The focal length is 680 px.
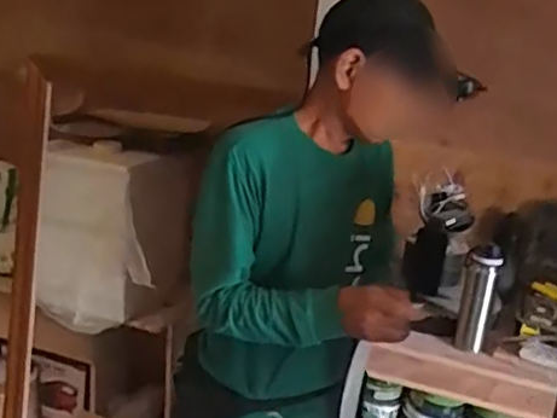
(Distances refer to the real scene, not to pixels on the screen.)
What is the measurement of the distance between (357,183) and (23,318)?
1536 mm

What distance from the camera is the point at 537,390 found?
1536 mm

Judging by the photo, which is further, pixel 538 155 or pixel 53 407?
pixel 53 407

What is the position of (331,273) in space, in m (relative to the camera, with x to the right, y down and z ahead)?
(0.093, 0.113, 1.188)

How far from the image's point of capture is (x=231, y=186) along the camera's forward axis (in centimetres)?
112.5

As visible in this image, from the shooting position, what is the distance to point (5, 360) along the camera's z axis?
243.5 cm

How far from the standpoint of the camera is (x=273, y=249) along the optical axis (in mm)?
1131

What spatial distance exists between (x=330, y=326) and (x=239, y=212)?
251 millimetres

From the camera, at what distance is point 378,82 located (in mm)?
1099

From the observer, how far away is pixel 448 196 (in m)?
1.74

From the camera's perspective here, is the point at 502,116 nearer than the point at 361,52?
No

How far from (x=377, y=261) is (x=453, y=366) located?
1.514 feet

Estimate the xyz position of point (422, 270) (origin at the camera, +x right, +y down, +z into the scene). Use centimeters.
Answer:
(37.7, 16.0, 177.9)

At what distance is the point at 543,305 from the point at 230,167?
42.29 inches

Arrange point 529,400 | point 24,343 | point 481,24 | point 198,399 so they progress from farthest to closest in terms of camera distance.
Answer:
point 24,343 > point 481,24 > point 529,400 > point 198,399

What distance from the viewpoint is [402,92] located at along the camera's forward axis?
1.16 m

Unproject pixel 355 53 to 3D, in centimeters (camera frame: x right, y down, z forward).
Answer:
(11.7, -23.5, 102.8)

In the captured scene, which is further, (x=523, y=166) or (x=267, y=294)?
(x=523, y=166)

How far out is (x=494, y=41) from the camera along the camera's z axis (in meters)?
1.81

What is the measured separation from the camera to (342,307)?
1004 mm

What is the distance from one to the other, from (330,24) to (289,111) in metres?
0.17

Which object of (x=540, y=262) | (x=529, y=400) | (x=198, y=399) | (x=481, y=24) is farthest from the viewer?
(x=540, y=262)

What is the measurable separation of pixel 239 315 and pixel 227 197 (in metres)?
0.20
